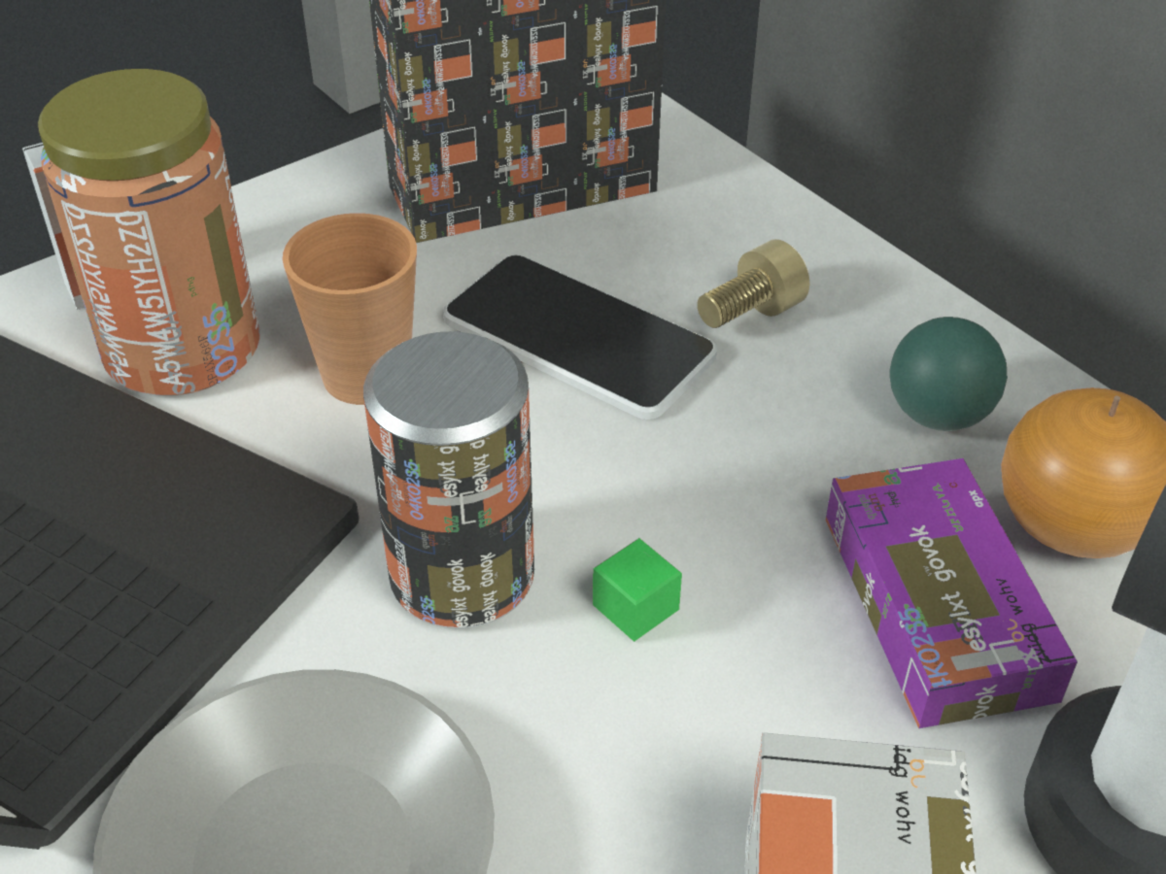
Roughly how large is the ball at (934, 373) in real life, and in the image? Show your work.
Real span: about 5.5 cm
Edges: (890, 373), (1007, 373)
Apparent span = 1007 - 890 = 117 px
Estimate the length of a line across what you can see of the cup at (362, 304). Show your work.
Real span: about 5.8 cm
Edges: (303, 324), (414, 287)
Apparent span = sqrt((414 - 303)^2 + (324 - 287)^2) = 117 px
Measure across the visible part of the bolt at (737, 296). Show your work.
Real span: about 6.3 cm
Edges: (701, 316), (804, 261)
Apparent span = sqrt((804 - 701)^2 + (316 - 261)^2) = 117 px
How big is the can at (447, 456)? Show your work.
Real span: about 13.2 cm
Edges: (444, 332), (453, 627)
Apparent span = sqrt((453 - 444)^2 + (627 - 332)^2) = 295 px
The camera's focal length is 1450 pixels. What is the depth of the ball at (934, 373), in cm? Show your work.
Depth = focal length * real span / apparent span = 1450 * 5.5 / 117 = 68.2 cm
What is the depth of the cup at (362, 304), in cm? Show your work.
Depth = focal length * real span / apparent span = 1450 * 5.8 / 117 = 71.9 cm
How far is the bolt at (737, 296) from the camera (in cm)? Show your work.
Depth = focal length * real span / apparent span = 1450 * 6.3 / 117 = 78.1 cm
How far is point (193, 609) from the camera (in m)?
0.633
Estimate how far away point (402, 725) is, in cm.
58.7
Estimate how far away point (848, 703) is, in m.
0.614
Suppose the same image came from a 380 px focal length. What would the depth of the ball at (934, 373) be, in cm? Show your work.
Depth = focal length * real span / apparent span = 380 * 5.5 / 117 = 17.9 cm
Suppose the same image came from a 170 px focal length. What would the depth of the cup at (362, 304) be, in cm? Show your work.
Depth = focal length * real span / apparent span = 170 * 5.8 / 117 = 8.4 cm
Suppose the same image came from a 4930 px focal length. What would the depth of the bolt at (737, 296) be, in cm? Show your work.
Depth = focal length * real span / apparent span = 4930 * 6.3 / 117 = 265.5 cm
